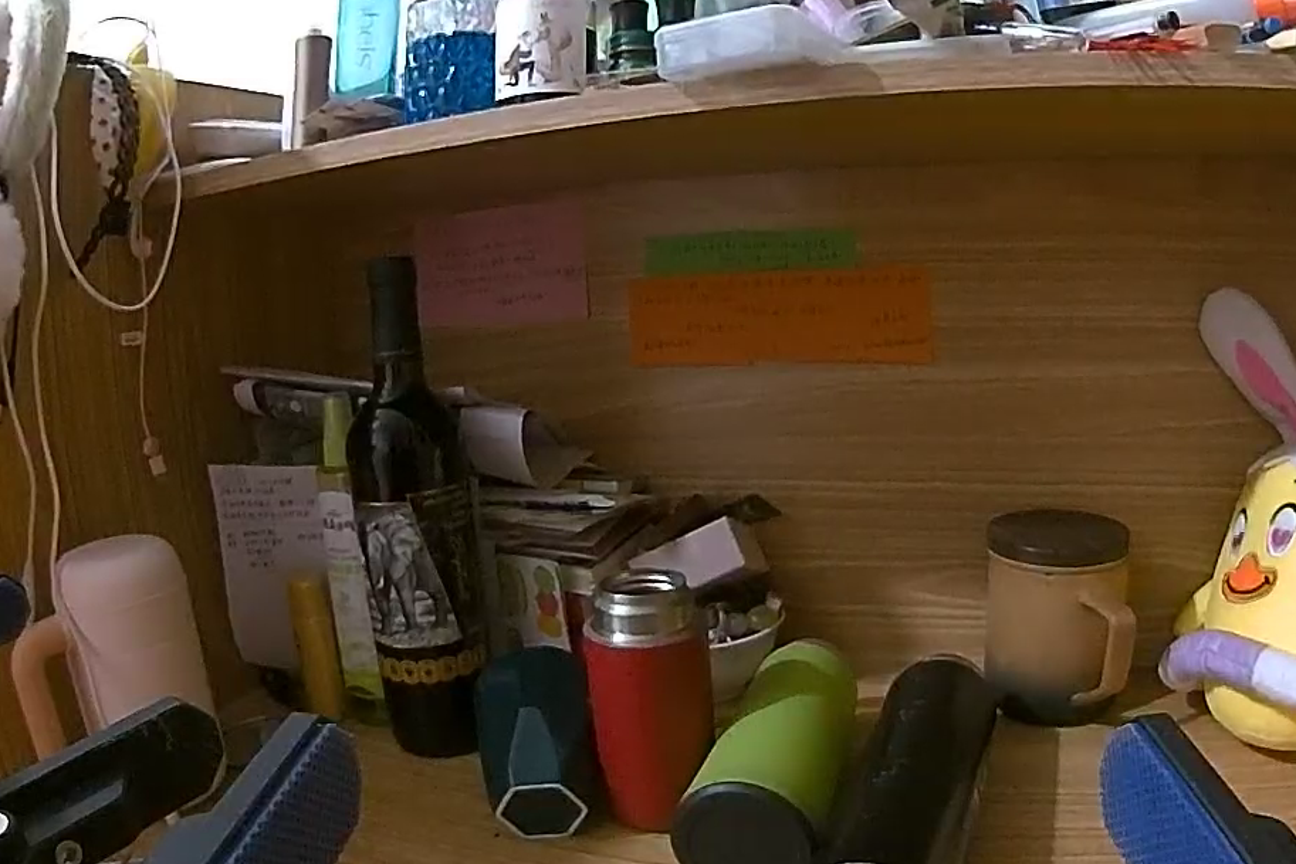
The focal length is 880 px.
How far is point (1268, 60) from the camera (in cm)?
27.2
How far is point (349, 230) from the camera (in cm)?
64.9
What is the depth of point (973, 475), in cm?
56.5
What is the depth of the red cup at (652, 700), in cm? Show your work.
True size ≈ 6.0 cm
Edge pixels: (589, 706), (712, 696)
Size in the image = √((712 - 589)² + (706 - 696)²) = 123 px
Depth = focal length · true size / size in the image = 880 · 6.0 / 123 = 42.9 cm
